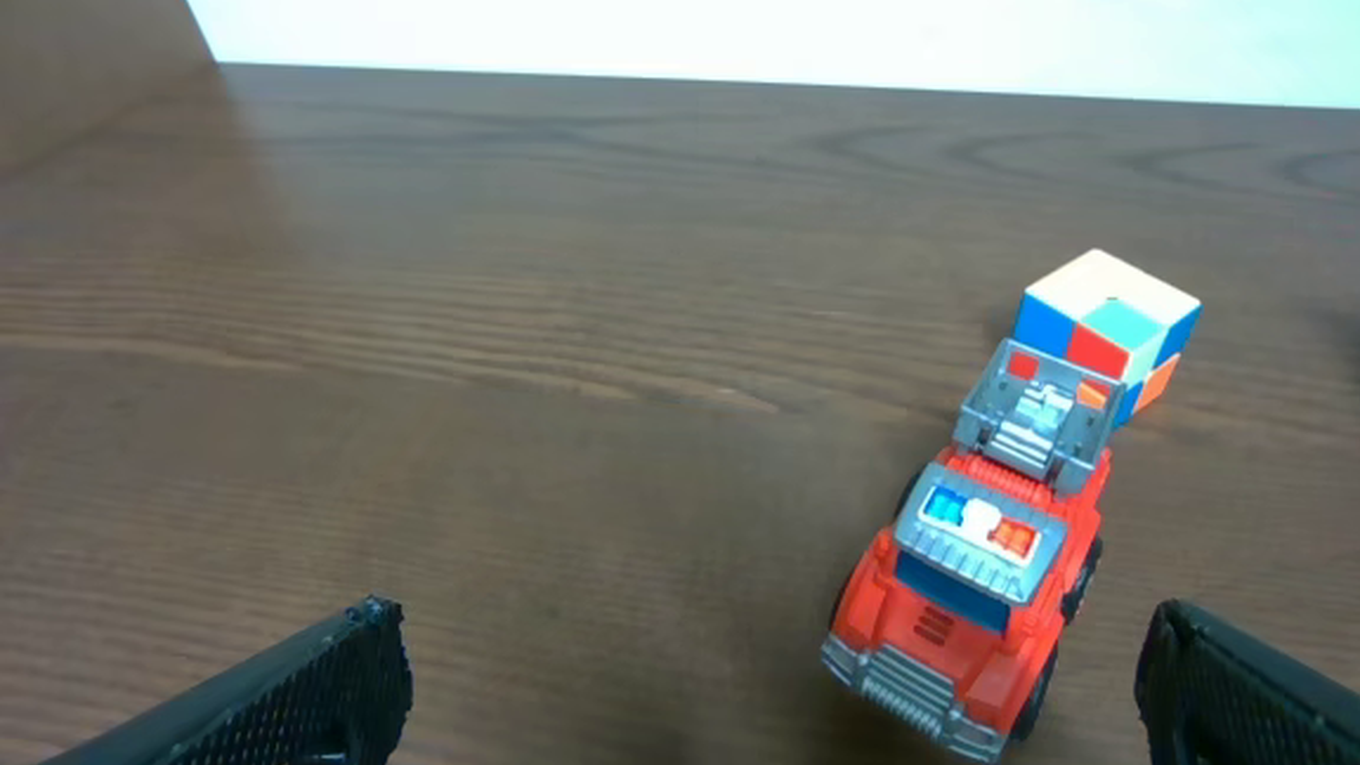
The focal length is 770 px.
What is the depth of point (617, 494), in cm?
29.7
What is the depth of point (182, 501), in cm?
29.6
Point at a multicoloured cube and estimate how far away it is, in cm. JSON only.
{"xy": [1110, 319], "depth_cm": 29.2}
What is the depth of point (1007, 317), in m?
0.374
